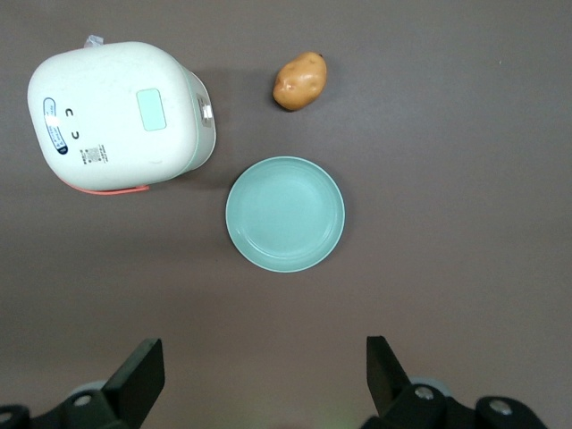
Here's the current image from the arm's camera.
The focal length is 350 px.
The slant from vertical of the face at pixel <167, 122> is 72°.
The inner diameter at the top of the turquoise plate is 18.4 centimeters.
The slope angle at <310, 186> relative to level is 9°.
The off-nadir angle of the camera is 12°.
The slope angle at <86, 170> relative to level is 19°.
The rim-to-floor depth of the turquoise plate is 1.3 centimeters.
